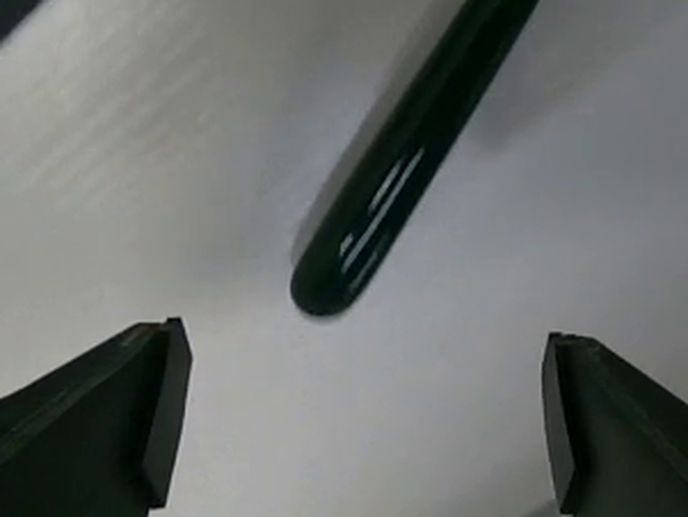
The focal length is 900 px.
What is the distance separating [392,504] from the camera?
234mm

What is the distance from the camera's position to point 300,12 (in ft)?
0.529

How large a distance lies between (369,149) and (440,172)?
16 mm

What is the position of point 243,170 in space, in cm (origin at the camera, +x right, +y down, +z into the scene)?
(-2.0, -1.7, 17.9)

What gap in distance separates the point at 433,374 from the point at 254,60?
85 mm

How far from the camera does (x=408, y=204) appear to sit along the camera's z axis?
17.6 centimetres

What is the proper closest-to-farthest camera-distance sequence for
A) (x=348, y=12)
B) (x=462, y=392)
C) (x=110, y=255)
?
1. (x=348, y=12)
2. (x=110, y=255)
3. (x=462, y=392)

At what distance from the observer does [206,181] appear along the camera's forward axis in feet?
0.590

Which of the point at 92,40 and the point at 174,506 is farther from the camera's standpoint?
the point at 174,506

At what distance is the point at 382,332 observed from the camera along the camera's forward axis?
0.202 metres

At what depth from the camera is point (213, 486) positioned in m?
0.228

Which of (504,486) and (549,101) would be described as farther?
(504,486)

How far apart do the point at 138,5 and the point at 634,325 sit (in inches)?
4.97

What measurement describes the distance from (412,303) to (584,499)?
79mm

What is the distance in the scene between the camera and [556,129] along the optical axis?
6.87 inches

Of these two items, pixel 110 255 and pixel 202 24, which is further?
pixel 110 255

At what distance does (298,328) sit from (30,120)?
0.231ft

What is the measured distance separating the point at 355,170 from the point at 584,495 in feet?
0.262

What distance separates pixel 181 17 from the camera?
16.1cm

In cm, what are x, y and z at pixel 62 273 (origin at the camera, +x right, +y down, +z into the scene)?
(-5.9, 0.3, 19.1)

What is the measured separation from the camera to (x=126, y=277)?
192 mm

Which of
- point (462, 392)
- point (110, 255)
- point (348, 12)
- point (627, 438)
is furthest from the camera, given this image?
point (462, 392)

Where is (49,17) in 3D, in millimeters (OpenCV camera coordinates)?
(-52, -43, 161)
